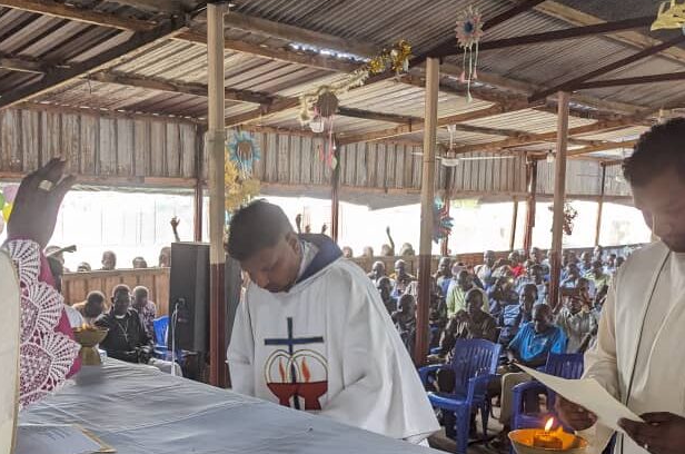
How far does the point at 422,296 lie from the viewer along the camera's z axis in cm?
841

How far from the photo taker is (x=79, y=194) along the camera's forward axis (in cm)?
1359

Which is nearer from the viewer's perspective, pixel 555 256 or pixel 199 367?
pixel 199 367

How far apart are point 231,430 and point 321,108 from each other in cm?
771

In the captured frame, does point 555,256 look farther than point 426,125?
Yes

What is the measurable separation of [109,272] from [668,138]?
36.1 feet

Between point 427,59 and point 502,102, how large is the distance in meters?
3.76

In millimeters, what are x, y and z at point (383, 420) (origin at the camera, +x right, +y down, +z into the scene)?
(151, 725, 2627)

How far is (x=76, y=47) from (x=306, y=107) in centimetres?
297

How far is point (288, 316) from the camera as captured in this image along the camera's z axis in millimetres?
2877

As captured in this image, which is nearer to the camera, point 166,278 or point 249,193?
point 249,193

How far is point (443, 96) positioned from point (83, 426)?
11.4m

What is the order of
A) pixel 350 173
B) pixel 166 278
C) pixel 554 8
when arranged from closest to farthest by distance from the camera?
pixel 554 8 < pixel 166 278 < pixel 350 173

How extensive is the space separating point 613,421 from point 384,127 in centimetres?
1410

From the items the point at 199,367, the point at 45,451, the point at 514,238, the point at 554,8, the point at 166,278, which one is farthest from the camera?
the point at 514,238

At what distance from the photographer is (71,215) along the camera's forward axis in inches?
550

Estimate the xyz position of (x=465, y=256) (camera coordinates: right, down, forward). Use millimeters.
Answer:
(3396, 853, 20149)

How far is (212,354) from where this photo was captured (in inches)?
263

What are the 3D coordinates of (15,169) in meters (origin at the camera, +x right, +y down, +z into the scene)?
(-5.52, -0.97, 11.57)

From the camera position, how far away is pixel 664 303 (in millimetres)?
2422

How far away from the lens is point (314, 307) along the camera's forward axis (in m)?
2.84

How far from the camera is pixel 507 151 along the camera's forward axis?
21.1 m

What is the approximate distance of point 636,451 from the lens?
234cm
